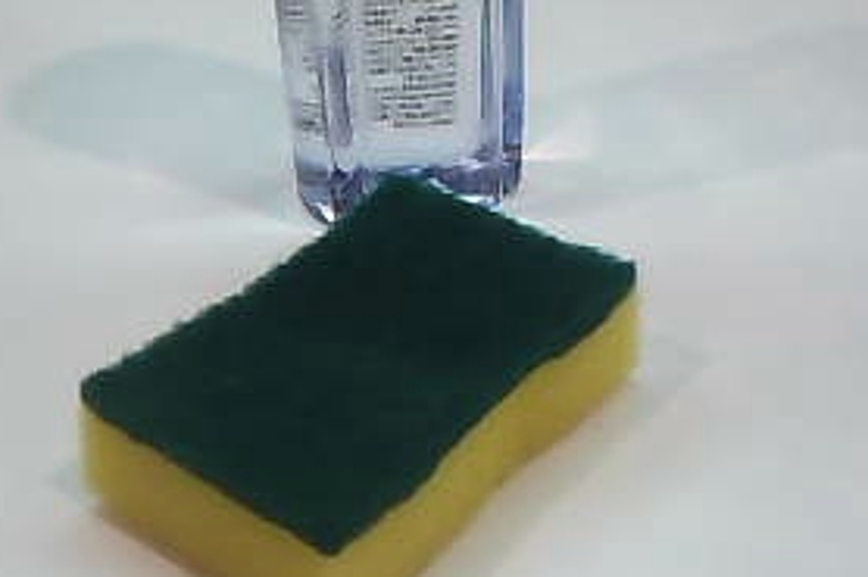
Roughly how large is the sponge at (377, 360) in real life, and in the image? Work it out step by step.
Physical span ≈ 10.8 cm
Endpoints: (169, 555), (525, 223)
Apparent span = sqrt((525 - 169)^2 + (555 - 223)^2) = 487 px
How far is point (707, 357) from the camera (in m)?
0.327
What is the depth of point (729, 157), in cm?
39.6
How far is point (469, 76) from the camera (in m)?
0.348
